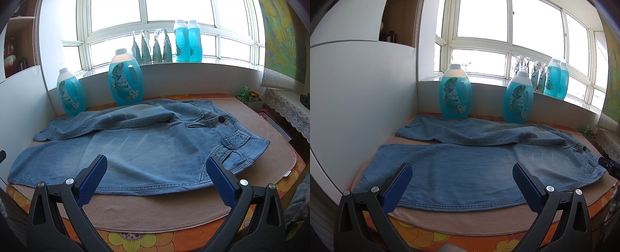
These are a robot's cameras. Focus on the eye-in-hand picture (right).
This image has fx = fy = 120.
Which of the spot at pixel x=522, y=93 and the spot at pixel x=422, y=142 is at the front, depth-wise? Answer in a sentence.

The spot at pixel x=422, y=142 is closest.

Between the spot at pixel x=384, y=72 and the spot at pixel x=477, y=185, which is further from where the shot was taken? Answer in a sentence.

The spot at pixel x=384, y=72 sits farther back.

I want the one farther from the camera, the spot at pixel x=411, y=42 or the spot at pixel x=418, y=93. Answer in a sentence.

The spot at pixel x=418, y=93 sits farther back.

What depth does the camera see the spot at pixel x=364, y=122 at? Tell me briefly.

Close to 30.9 centimeters.

If I drew a straight line from the spot at pixel x=522, y=93 to the spot at pixel x=411, y=42, how long would it be? Answer in a sentence.

They're about 64.2 centimeters apart.

Between the spot at pixel x=418, y=93 and the spot at pixel x=364, y=122, how far is it? Tell me briefly.

About 39.6 centimeters apart.

